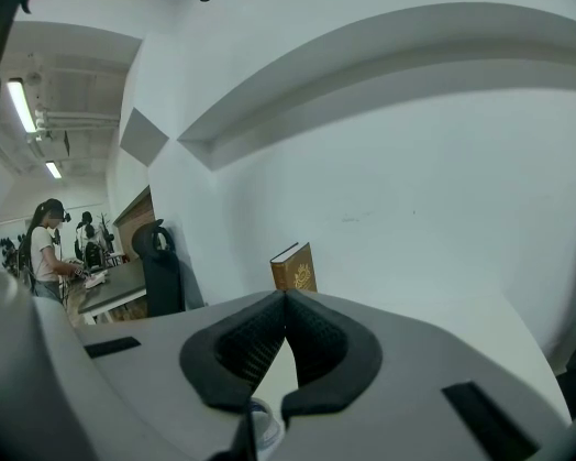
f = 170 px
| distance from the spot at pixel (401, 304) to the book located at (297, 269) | 34.1 cm. |
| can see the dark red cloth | False. |
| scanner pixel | No scanner in view. |
